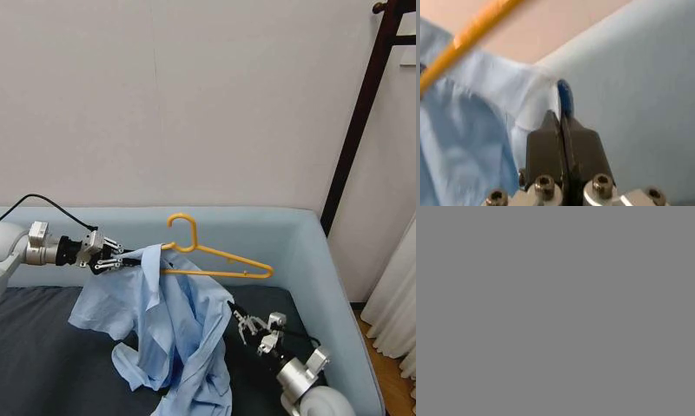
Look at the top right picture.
Q1. Range to the surface at (538, 41), in meters? Roughly is fine. Just the number.
A1. 0.71

Q2. Depth check: which is nearer the camera, the surface at (634, 28) or the surface at (540, 42)?
A2. surface at (634, 28)

Q3. What's the camera depth reading for the surface at (543, 4), in meters? Roughly is fine. Just the number.
A3. 0.66

Q4. Work out how far the surface at (688, 79) is from the camera's viewpoint. Use meters. Roughly is fine. Just the number.
A4. 0.52

Q5. Depth to the surface at (623, 46), please. Use meters. Roughly is fine. Just the number.
A5. 0.57

Q6. distance from the surface at (543, 4) to the surface at (538, 41), in meters? Roughly is fine. Just the number.
A6. 0.08

Q7. From where this photo was taken, how far away is the surface at (655, 95), in meters? Roughly is fine. Just the number.
A7. 0.56

